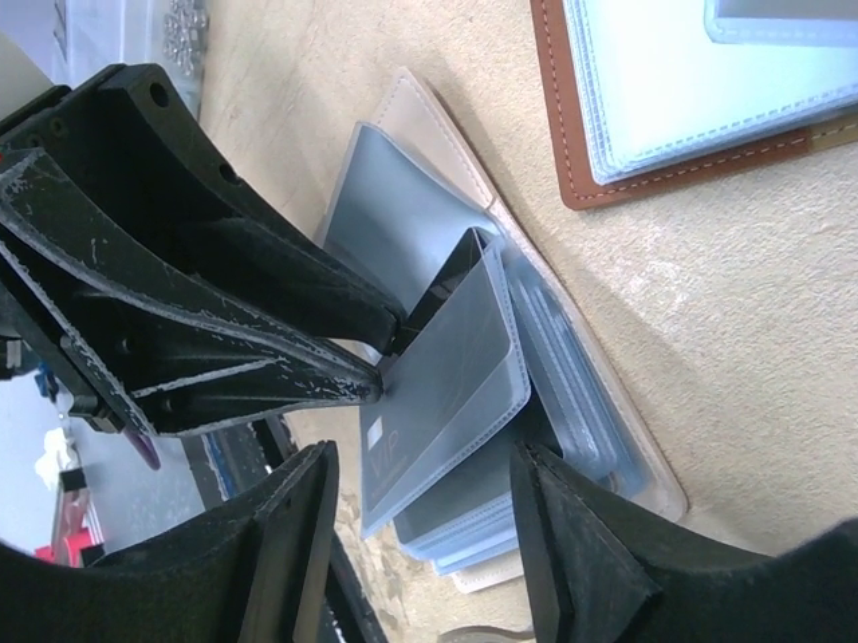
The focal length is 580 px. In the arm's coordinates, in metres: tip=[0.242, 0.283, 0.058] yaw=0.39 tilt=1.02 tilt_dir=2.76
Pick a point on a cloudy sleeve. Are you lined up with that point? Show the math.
Cloudy sleeve: at (457, 363)
Spot straight below the gripper: (467, 458)
Error right in the image ≈ -0.013 m
Error up in the image ≈ 0.024 m
Image right, in the arm's axes = (cos(yaw), sin(yaw)) = (cos(0.39), sin(0.39)) = (0.925, 0.380)
Image up, in the arm's axes = (-sin(yaw), cos(yaw)) = (-0.380, 0.925)
Move = error right * image right + error up * image up = -0.013 * (0.925, 0.380) + 0.024 * (-0.380, 0.925) = (-0.021, 0.017) m
Goal = tip + move = (0.242, 0.283) + (-0.021, 0.017) = (0.221, 0.300) m
Distance to move = sqrt((-0.021)^2 + 0.017^2) = 0.027 m
Lined up (within 0.02 m)? 0.027 >= 0.02, so no
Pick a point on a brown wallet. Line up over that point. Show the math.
Brown wallet: at (565, 149)
Spot straight below the gripper: (467, 458)
Error right in the image ≈ 0.013 m
Error up in the image ≈ 0.082 m
Image right, in the arm's axes = (cos(yaw), sin(yaw)) = (cos(0.39), sin(0.39)) = (0.925, 0.380)
Image up, in the arm's axes = (-sin(yaw), cos(yaw)) = (-0.380, 0.925)
Move = error right * image right + error up * image up = 0.013 * (0.925, 0.380) + 0.082 * (-0.380, 0.925) = (-0.019, 0.081) m
Goal = tip + move = (0.242, 0.283) + (-0.019, 0.081) = (0.223, 0.364) m
Distance to move = sqrt((-0.019)^2 + 0.081^2) = 0.083 m
Lined up to begin with (within 0.02 m)? 0.083 >= 0.02, so no
